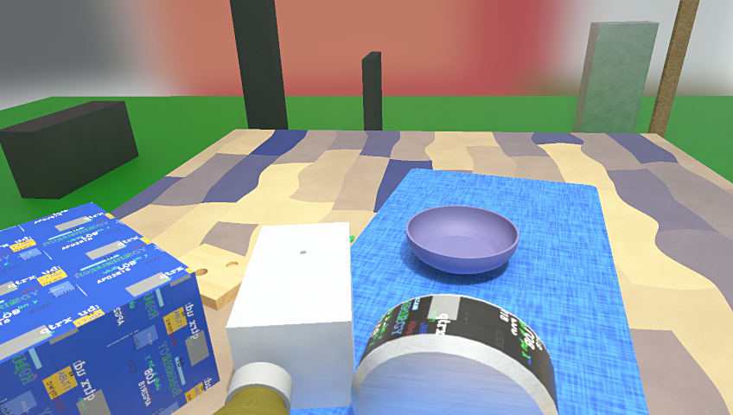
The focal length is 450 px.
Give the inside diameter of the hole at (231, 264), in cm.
1.0
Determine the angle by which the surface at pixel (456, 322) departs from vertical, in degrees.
88
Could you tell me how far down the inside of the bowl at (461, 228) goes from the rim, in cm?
2.2
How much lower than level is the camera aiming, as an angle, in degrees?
25
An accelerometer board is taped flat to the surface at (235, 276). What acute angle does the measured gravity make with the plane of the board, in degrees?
90
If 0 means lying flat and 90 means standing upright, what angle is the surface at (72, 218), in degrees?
0
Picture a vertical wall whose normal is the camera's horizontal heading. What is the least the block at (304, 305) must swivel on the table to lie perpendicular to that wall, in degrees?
2
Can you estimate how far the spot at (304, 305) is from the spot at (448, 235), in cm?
19.8
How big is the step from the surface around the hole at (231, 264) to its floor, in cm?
0.3
